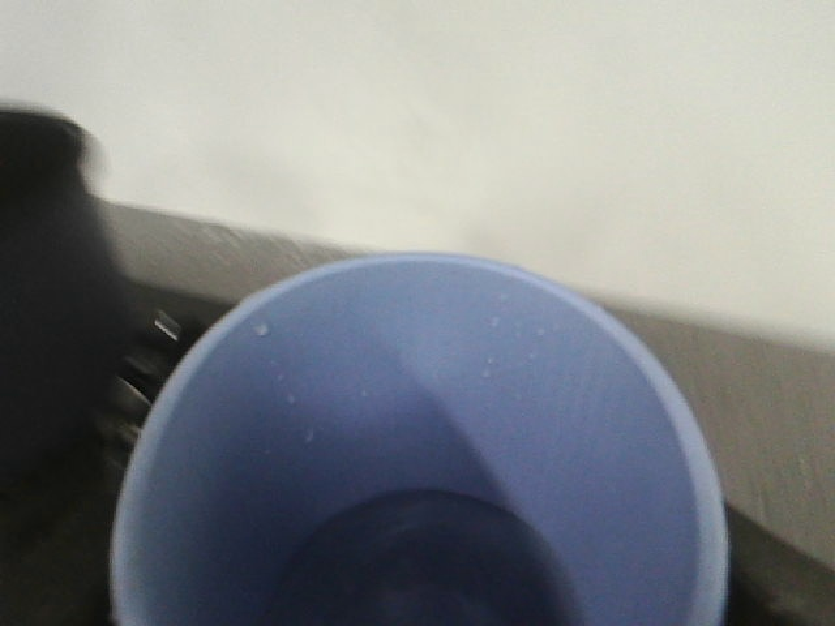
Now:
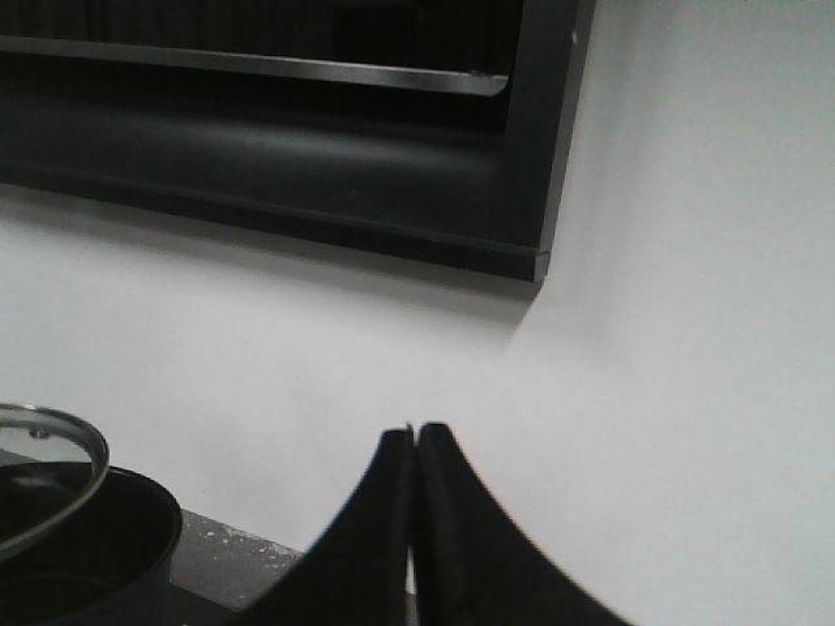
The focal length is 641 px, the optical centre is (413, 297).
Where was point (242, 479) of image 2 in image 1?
[234, 173]
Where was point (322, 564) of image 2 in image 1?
on the gripper
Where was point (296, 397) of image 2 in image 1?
[280, 39]
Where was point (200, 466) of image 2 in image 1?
[179, 164]
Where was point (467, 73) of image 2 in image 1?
out of view
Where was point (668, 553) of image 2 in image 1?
out of view
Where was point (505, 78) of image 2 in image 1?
out of view
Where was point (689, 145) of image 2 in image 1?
out of view
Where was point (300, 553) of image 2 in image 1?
[325, 254]
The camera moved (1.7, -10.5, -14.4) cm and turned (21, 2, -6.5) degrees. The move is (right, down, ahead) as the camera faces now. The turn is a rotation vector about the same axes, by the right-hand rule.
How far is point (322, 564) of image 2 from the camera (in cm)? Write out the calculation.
In image 1: it moves with the camera, so can't triangulate
Estimated depth: about 7.3 cm
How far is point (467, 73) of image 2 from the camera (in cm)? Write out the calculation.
In image 1: out of view, so can't triangulate
Estimated depth: about 41.6 cm
